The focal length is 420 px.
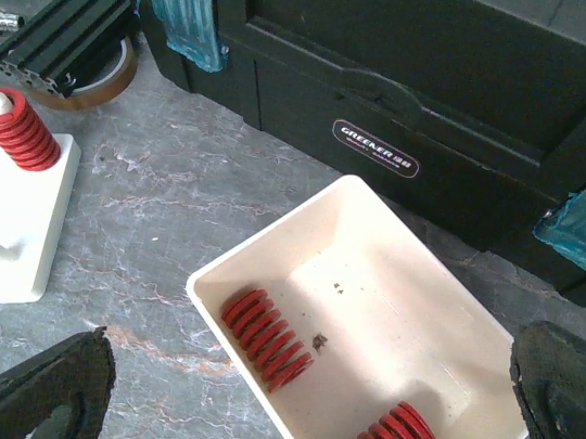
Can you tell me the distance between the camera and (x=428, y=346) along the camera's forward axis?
0.256 metres

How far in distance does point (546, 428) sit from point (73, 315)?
257mm

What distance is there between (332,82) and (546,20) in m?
0.101

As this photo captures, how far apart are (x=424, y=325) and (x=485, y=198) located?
8.3 centimetres

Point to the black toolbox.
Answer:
(441,76)

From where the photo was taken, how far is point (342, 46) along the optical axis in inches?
8.17

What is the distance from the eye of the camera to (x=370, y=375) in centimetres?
24.8

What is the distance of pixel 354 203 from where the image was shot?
0.242 m

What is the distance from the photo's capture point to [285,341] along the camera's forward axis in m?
0.232

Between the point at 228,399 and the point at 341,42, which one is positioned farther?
the point at 228,399

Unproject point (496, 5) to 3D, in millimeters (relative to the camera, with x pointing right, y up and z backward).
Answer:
(77, 81, -155)

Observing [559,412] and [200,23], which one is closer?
[559,412]

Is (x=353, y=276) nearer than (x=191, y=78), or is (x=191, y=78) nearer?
(x=353, y=276)

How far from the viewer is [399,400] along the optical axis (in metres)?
0.243

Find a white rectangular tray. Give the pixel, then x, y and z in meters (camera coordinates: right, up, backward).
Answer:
(386, 293), at (0.059, -0.046, -0.268)

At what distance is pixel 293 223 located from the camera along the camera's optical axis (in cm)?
22.6

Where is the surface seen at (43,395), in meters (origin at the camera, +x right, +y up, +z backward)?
(-0.044, -0.031, -0.075)

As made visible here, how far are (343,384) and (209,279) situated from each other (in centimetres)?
10.4

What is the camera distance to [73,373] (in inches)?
3.27
